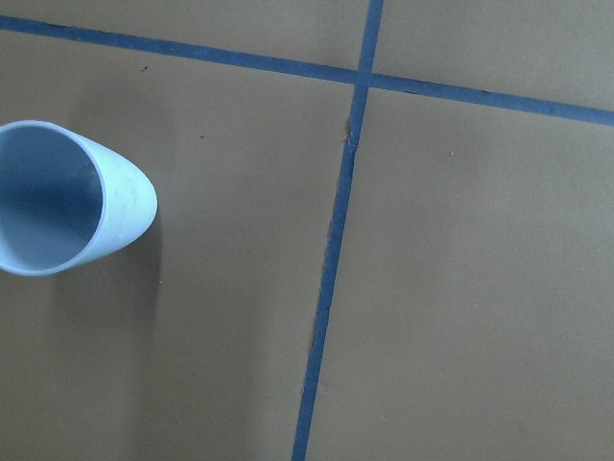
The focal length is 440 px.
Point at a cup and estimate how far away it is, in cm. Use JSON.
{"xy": [75, 201], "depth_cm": 31.8}
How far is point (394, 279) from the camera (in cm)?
32.7
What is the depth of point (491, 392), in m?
0.327
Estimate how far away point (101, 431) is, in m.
0.335
